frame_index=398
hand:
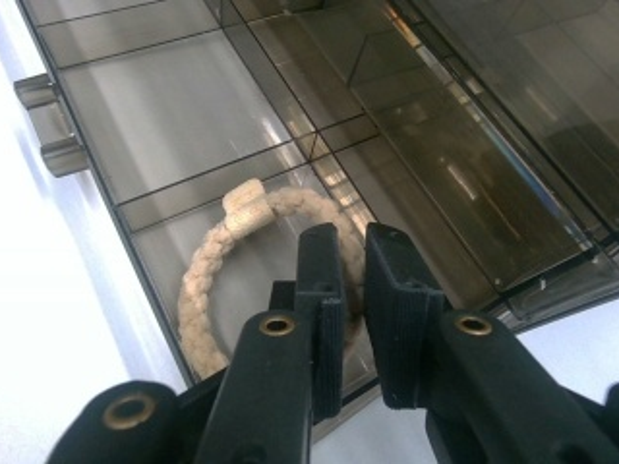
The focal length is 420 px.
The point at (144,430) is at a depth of 51mm.
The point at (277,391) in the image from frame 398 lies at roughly 51mm from the camera.
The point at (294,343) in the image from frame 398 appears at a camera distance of 61mm.
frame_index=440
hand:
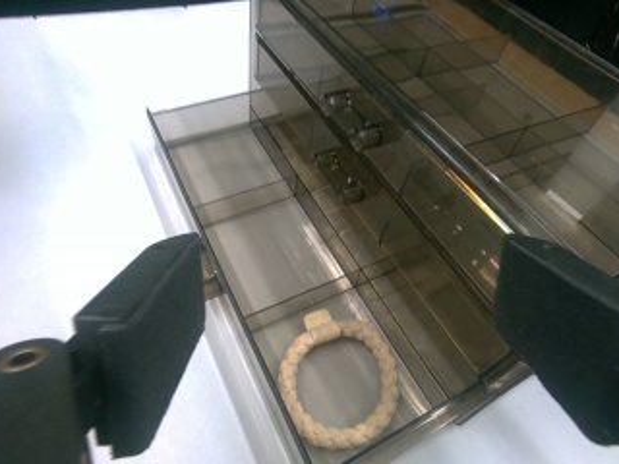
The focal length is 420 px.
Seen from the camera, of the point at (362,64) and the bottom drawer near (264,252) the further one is the bottom drawer near (264,252).
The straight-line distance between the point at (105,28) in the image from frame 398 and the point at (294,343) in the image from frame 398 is 159mm.
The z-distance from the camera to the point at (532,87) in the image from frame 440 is 241mm.
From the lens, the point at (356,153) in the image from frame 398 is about 157mm away.
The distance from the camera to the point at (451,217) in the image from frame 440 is 154mm.
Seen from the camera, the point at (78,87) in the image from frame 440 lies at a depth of 310mm.
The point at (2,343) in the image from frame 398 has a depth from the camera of 109mm.
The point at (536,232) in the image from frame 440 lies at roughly 113mm from the camera.
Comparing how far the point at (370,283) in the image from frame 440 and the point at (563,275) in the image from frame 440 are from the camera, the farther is the point at (370,283) in the image from frame 440.
